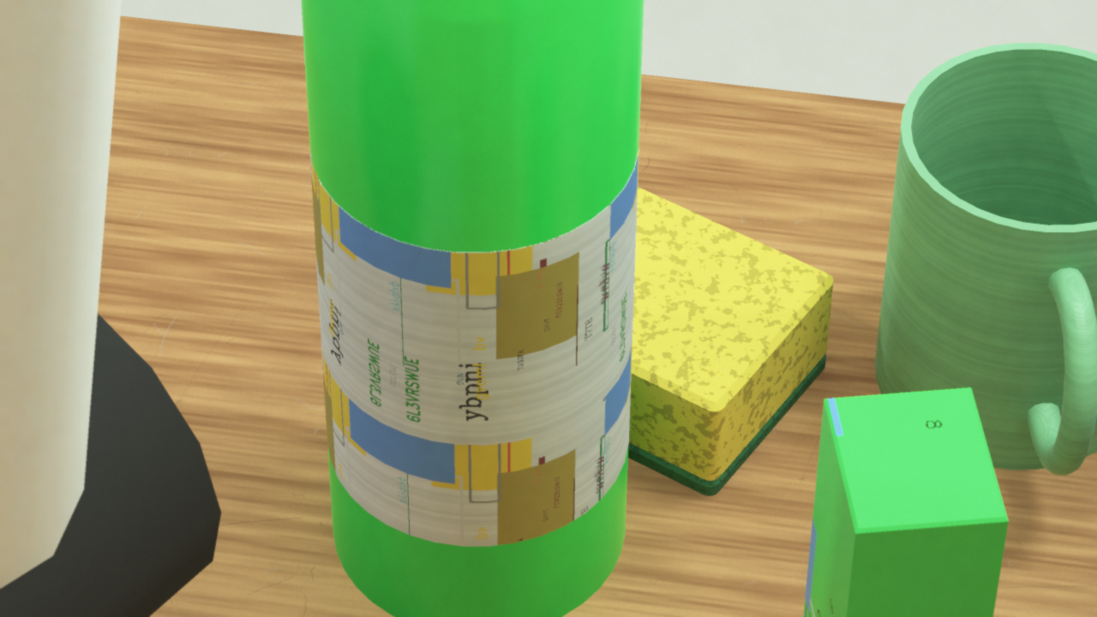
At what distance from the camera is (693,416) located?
973 mm

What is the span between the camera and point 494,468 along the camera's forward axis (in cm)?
90.4

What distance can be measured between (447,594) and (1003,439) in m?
0.180

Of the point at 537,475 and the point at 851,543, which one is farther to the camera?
the point at 537,475

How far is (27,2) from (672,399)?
1.339ft

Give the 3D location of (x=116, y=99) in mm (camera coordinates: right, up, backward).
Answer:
(-148, 71, -1121)

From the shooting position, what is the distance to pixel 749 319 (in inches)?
39.01

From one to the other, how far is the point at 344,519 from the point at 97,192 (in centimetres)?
29.7

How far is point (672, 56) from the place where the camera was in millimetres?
2548

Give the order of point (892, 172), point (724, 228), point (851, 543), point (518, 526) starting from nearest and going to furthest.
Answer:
1. point (851, 543)
2. point (518, 526)
3. point (724, 228)
4. point (892, 172)

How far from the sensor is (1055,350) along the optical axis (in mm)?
966

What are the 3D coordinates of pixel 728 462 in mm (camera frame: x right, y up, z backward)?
(54, -46, -990)

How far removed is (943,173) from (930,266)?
6.0 centimetres

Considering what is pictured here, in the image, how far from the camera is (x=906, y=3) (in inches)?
102.17

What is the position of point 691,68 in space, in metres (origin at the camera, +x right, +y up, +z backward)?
(0.110, 0.185, -2.537)

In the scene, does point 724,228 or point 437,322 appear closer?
point 437,322

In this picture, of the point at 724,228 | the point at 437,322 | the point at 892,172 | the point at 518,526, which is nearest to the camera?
the point at 437,322

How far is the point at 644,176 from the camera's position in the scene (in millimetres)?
1096

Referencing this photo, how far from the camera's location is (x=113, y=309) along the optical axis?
1.049 m

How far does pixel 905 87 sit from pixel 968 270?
5.206ft

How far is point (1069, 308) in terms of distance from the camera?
3.052 ft

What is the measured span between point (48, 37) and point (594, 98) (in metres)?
0.240
